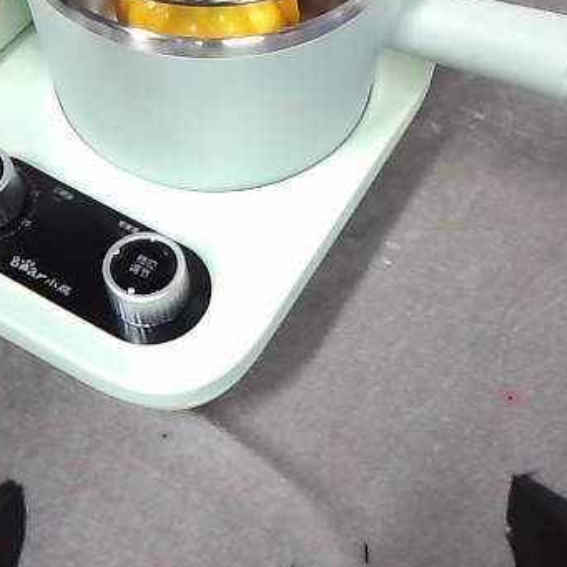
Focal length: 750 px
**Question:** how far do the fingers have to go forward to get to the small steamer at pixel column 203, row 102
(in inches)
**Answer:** 7.6

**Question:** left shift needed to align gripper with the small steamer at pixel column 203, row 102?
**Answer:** yes

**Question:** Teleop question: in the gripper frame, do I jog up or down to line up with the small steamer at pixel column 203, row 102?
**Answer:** up

